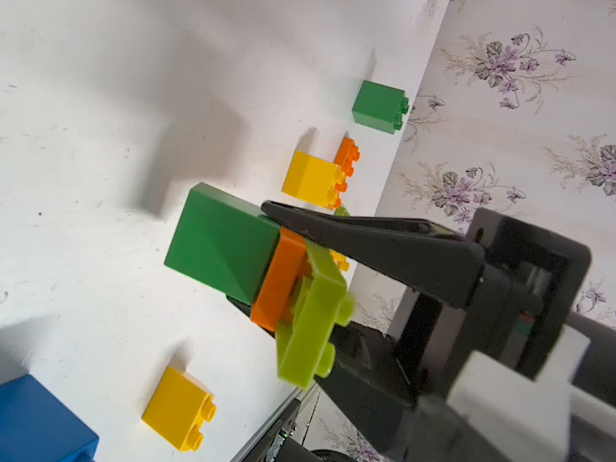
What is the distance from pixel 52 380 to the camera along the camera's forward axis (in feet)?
0.609

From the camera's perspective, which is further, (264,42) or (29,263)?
(264,42)

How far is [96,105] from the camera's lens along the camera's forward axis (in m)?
0.149

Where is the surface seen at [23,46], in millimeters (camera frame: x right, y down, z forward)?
(-78, -47, 113)

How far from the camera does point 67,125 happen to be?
0.460 ft

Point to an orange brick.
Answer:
(347, 154)

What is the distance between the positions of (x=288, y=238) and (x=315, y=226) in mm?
19

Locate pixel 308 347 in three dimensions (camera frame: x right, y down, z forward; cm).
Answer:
(-0.2, 3.8, 18.5)

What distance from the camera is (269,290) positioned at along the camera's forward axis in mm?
195

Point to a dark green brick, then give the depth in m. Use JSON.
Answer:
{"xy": [223, 246], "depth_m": 0.193}

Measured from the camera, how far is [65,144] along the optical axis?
14.2 cm

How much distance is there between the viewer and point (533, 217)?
86.9cm

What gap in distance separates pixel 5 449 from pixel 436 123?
84.6 cm

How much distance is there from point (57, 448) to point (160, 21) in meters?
0.142

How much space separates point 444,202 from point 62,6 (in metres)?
0.832

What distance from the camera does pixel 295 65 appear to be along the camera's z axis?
0.301 meters

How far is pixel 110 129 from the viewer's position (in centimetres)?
16.0

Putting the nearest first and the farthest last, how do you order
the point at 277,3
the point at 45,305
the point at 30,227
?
the point at 30,227 → the point at 45,305 → the point at 277,3

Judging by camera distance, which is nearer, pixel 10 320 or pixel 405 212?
pixel 10 320
